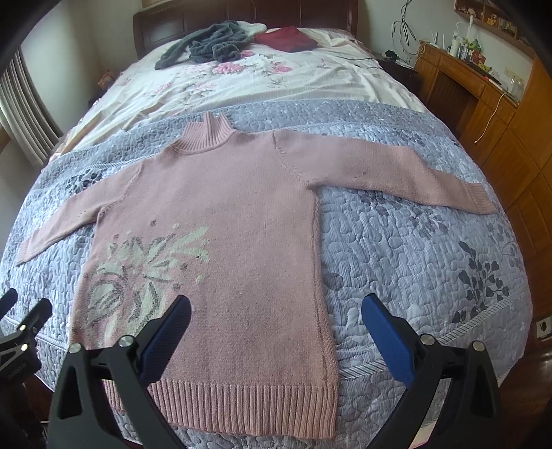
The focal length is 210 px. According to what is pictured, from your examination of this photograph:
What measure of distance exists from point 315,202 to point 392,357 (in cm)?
26.6

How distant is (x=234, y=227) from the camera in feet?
1.078

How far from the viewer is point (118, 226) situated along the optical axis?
1.121ft

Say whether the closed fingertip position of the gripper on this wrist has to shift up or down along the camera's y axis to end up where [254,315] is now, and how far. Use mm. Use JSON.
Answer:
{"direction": "down", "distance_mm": 66}

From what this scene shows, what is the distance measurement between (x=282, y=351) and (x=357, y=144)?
1.335ft

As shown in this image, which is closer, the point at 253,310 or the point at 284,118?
the point at 253,310

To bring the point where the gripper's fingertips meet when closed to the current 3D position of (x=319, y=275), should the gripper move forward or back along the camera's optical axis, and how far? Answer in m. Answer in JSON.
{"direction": "forward", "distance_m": 0.140}

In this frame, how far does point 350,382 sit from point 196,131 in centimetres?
63.6

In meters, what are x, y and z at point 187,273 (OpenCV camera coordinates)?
(-0.130, 0.056, 0.287)

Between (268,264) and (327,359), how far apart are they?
150 millimetres

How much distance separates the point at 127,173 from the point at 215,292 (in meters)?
0.409

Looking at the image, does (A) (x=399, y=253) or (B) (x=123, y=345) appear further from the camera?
(A) (x=399, y=253)

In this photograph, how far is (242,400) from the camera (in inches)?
8.06

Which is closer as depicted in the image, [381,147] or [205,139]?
[381,147]

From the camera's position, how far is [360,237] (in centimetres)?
30.2

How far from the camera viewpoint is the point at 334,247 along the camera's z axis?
295mm

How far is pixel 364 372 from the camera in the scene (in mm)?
212

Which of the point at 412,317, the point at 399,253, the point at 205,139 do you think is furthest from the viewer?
the point at 205,139

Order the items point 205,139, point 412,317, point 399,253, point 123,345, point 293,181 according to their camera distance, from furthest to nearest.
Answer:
1. point 205,139
2. point 293,181
3. point 399,253
4. point 412,317
5. point 123,345

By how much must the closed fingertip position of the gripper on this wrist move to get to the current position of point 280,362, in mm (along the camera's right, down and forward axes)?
(4, 122, 100)

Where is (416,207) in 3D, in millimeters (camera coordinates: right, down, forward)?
(260, -51, 328)

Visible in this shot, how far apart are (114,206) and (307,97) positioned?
1.966ft

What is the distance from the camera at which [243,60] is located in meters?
0.763

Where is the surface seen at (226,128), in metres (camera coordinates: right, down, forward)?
(-0.124, -0.264, 0.467)

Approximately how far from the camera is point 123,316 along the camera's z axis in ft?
0.821

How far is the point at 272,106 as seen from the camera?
20.61 inches

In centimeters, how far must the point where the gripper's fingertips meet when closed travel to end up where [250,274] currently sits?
16.1
